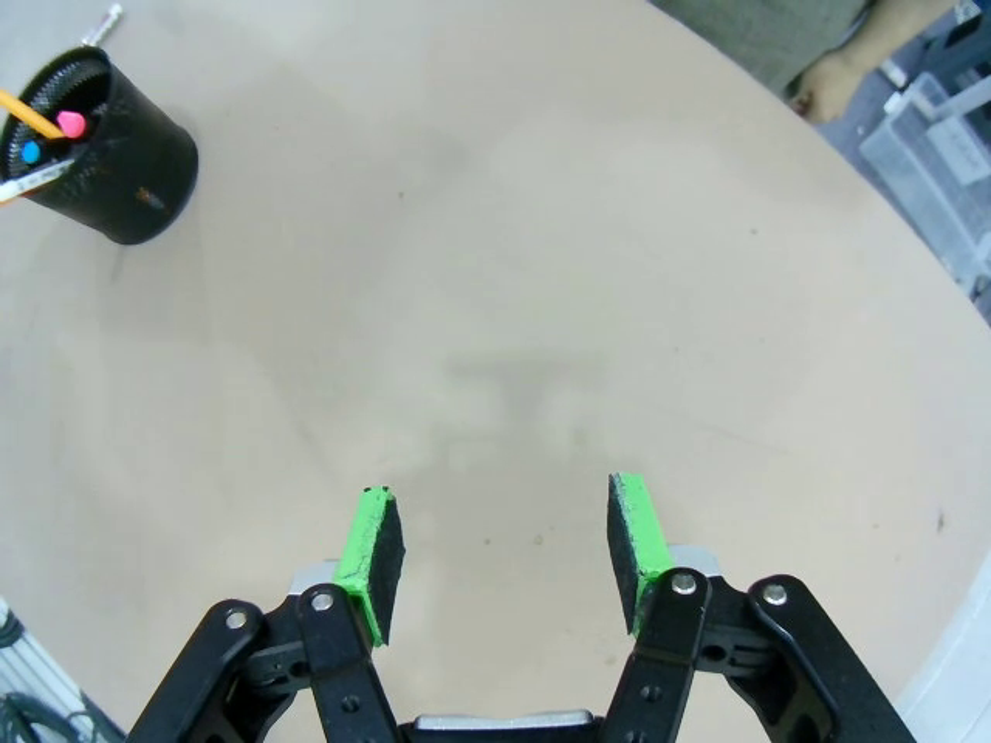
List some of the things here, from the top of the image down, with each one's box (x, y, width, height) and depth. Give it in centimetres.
- white pen: [81, 3, 43, 43], 28.3 cm
- black mesh pen holder: [0, 48, 198, 197], 22.4 cm
- clear plastic bin: [861, 73, 130, 221], 122.1 cm

